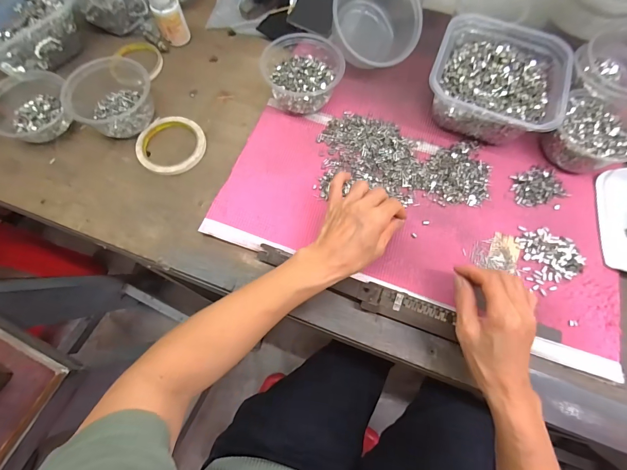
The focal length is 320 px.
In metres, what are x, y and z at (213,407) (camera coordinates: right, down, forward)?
(-0.292, 0.504, 0.937)

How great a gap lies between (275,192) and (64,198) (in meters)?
0.292

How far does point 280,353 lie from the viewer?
0.982 m

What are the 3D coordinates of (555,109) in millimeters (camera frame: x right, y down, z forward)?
(314, -163, 417)

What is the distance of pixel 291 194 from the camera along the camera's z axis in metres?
0.442

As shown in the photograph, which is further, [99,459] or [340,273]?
[340,273]

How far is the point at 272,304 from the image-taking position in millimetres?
330

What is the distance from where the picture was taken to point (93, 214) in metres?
0.441

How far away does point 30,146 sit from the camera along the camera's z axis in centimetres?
46.5

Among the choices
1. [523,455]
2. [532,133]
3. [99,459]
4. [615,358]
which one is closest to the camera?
[99,459]

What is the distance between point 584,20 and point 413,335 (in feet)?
1.750

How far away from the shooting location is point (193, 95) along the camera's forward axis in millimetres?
514

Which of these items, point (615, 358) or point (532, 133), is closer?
point (615, 358)

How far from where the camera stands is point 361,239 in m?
0.339

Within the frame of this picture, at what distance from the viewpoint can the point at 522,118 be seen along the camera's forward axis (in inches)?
16.45

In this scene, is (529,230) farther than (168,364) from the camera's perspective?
Yes

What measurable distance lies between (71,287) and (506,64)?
96.3 cm

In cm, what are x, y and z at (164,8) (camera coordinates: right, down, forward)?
(-22.8, -34.6, 49.0)

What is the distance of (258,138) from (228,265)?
0.191 m

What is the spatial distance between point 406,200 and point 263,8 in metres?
0.434

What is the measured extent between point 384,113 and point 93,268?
1.020 meters

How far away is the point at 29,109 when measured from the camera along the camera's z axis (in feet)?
1.555

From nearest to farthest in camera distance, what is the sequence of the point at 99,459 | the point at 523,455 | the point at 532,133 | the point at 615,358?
the point at 99,459 → the point at 523,455 → the point at 615,358 → the point at 532,133
